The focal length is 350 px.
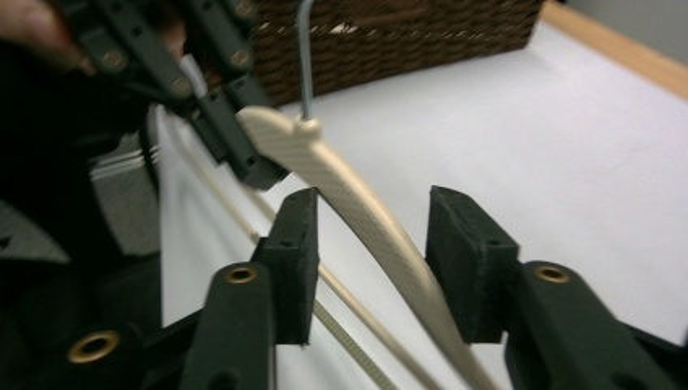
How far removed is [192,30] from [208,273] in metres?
0.17

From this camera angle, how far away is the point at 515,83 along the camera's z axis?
1.248 feet

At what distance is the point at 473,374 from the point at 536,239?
0.615 feet

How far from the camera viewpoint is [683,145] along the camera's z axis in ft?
1.00

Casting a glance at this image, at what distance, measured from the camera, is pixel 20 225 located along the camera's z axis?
1230mm

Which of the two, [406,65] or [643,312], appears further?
[406,65]

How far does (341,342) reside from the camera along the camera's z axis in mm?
212

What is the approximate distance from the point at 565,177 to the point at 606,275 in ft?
0.29

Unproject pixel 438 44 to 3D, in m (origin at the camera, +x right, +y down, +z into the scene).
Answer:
(0.104, -0.164, 0.384)

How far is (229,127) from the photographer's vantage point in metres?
0.13

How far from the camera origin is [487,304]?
0.240 ft

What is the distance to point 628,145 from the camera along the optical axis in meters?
0.31

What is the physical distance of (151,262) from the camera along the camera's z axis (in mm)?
389

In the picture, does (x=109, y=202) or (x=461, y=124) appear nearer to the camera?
(x=461, y=124)

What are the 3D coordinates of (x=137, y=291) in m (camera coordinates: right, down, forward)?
(-0.210, 0.099, 0.358)

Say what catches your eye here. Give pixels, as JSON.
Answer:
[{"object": "hook", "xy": [304, 56]}]

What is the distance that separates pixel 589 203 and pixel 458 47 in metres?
0.22

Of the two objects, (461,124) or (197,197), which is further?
(461,124)
